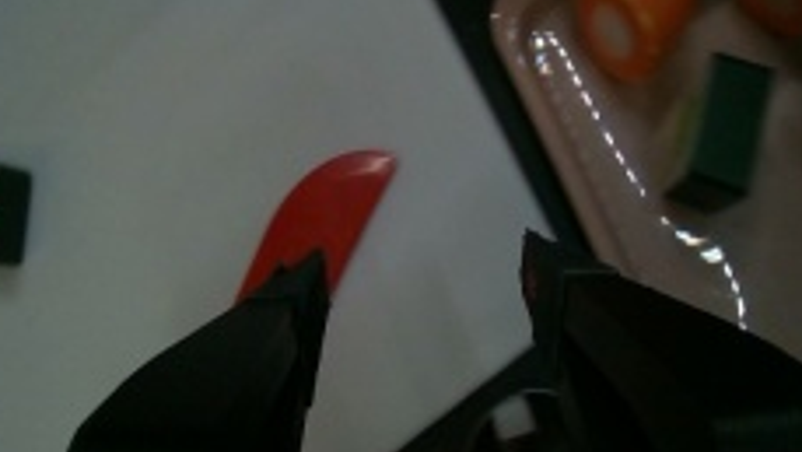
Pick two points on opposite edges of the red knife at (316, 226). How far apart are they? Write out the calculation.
Physical span ≈ 4.0 cm
Edges: (277, 207), (355, 246)
Apparent span = √((355 − 277)² + (246 − 207)²) = 87 px
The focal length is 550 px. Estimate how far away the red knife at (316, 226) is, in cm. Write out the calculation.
Depth = focal length × physical span / apparent span = 550 × 4.0 / 87 = 25.3 cm
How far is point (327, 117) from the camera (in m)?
0.255
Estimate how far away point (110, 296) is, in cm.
26.2
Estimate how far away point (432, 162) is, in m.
0.244
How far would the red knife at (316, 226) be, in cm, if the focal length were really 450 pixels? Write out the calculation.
Depth = focal length × physical span / apparent span = 450 × 4.0 / 87 = 20.7 cm
